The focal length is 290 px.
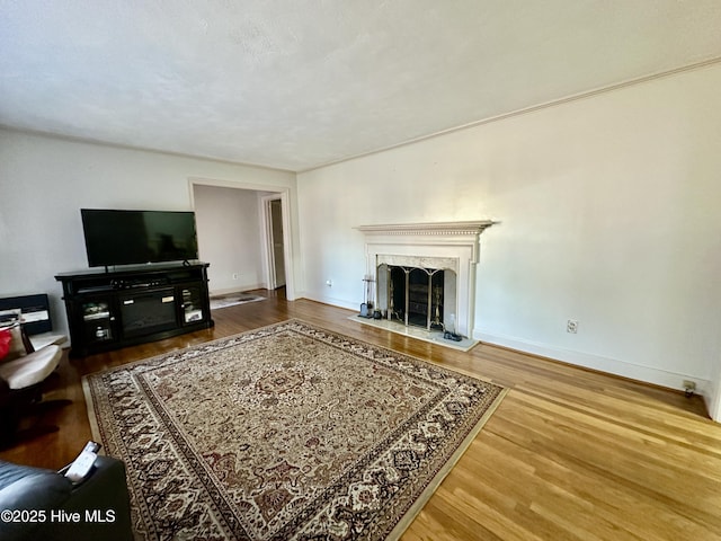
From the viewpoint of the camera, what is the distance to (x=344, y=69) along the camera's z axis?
2004mm

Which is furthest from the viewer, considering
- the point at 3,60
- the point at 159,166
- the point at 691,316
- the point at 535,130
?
the point at 159,166

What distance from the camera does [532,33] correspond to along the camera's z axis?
1.67 meters

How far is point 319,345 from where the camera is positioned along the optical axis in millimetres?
3324

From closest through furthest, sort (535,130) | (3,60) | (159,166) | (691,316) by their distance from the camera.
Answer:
(3,60) → (691,316) → (535,130) → (159,166)

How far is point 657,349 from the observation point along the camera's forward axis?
2354 mm

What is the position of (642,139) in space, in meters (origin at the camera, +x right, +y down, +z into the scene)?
(2.20, -1.02, 2.28)

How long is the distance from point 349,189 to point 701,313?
12.9 feet

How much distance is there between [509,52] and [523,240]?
1.67 m

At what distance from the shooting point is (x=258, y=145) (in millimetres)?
3668

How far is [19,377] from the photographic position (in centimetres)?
197

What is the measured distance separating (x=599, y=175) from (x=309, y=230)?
415cm

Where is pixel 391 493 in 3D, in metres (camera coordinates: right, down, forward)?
(0.16, 1.12, 1.47)

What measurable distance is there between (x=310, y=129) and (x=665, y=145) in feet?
9.99

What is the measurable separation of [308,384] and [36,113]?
336 centimetres

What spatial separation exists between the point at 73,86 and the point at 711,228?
4702 millimetres

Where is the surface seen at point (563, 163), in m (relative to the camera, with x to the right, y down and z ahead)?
(1.83, -0.96, 2.63)

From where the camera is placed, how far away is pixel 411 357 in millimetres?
2959

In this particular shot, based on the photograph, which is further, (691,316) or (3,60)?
(691,316)

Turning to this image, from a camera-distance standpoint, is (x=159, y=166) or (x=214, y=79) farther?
(x=159, y=166)

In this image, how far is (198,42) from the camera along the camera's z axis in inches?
65.7

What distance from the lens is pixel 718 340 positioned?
81.7 inches

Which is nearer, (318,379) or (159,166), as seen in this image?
(318,379)
